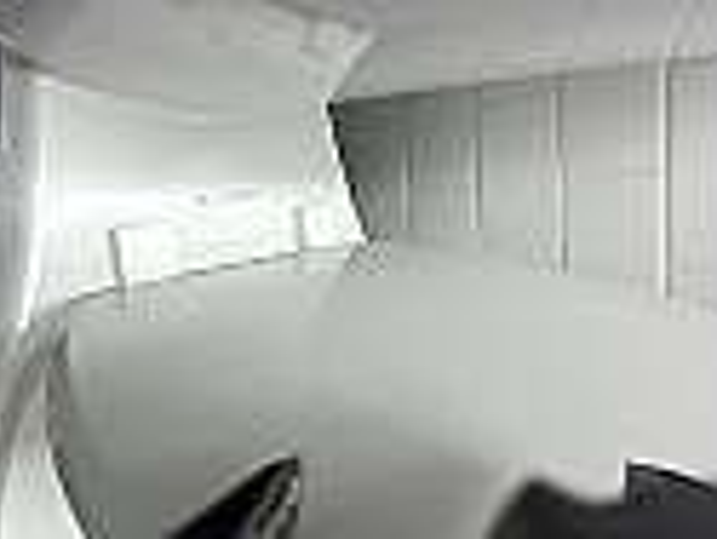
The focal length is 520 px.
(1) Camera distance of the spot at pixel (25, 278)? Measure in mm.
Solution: 264
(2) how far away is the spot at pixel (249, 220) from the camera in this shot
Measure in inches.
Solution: 14
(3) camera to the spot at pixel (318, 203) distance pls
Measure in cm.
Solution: 42
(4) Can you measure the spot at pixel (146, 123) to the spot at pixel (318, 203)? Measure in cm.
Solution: 15
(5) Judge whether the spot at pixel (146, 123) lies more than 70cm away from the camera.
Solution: No.
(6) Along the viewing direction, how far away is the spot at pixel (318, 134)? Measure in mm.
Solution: 422
